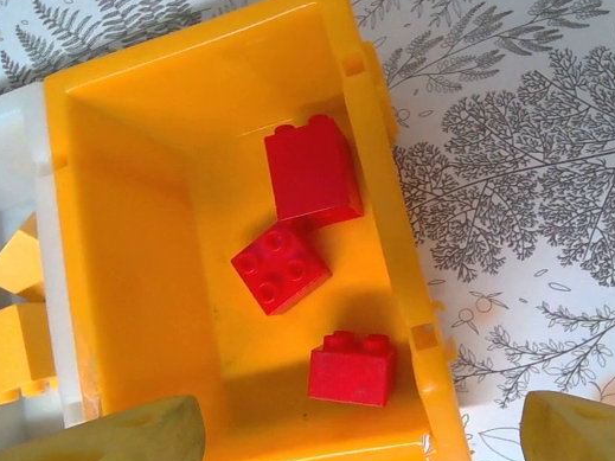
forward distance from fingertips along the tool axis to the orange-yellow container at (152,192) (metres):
0.126
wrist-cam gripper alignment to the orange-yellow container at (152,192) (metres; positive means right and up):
[-0.091, +0.004]
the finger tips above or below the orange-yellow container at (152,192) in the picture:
below
